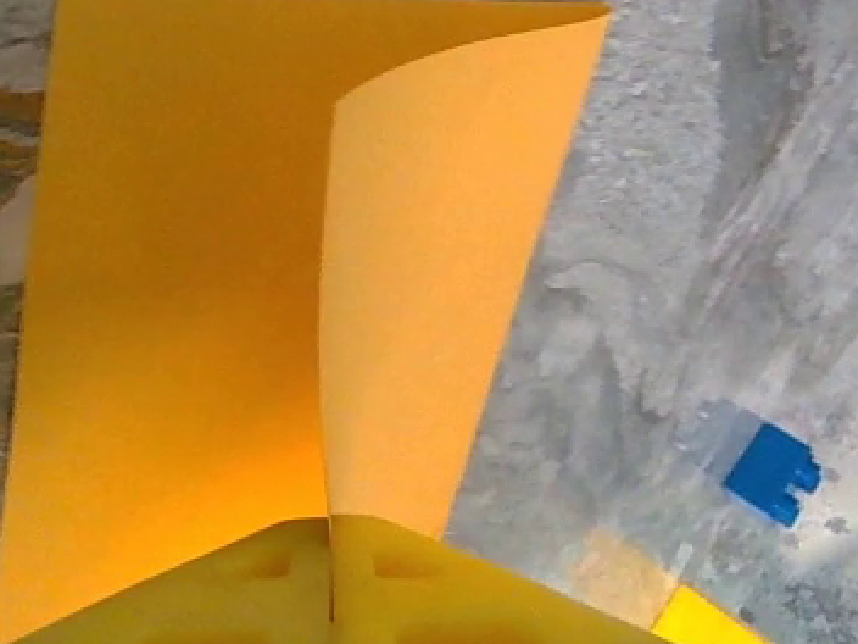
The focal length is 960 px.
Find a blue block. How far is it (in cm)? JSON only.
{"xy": [776, 464], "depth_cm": 37.0}
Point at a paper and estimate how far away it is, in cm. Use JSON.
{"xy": [293, 189], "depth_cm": 11.4}
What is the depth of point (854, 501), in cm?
64.0
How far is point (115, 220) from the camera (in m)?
0.10
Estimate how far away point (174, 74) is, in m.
0.10
